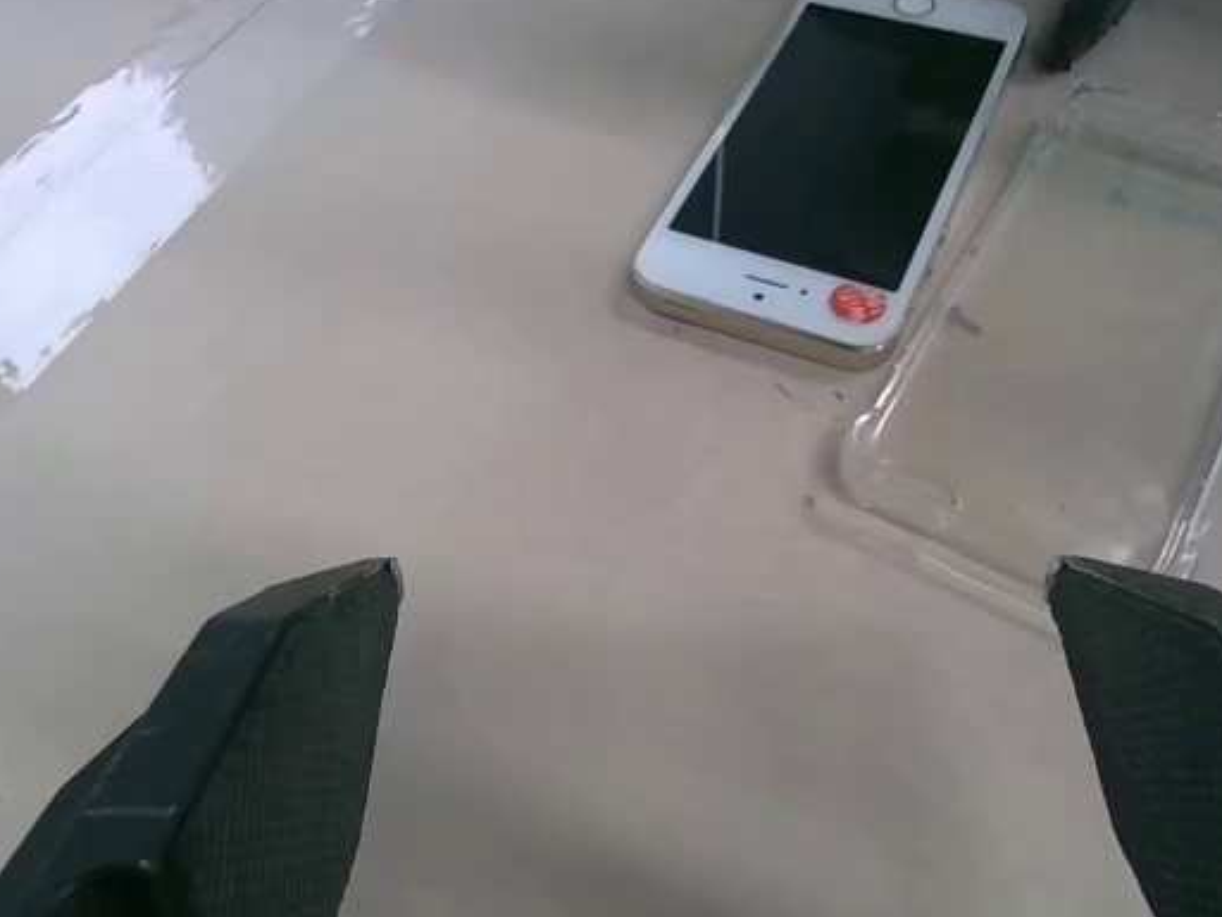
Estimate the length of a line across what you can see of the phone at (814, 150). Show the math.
Real size ≈ 5.3 cm
Endpoints: (727, 115), (955, 206)
Size in the image = sqrt((955 - 727)^2 + (206 - 115)^2) = 245 px
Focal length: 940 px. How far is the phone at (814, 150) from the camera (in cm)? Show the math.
Depth = focal length * real size / size in the image = 940 * 5.3 / 245 = 20.3 cm
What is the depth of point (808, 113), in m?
0.204
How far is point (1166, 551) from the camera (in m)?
0.151
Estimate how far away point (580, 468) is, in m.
0.165
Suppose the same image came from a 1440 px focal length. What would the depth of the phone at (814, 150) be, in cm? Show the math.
Depth = focal length * real size / size in the image = 1440 * 5.3 / 245 = 31.2 cm
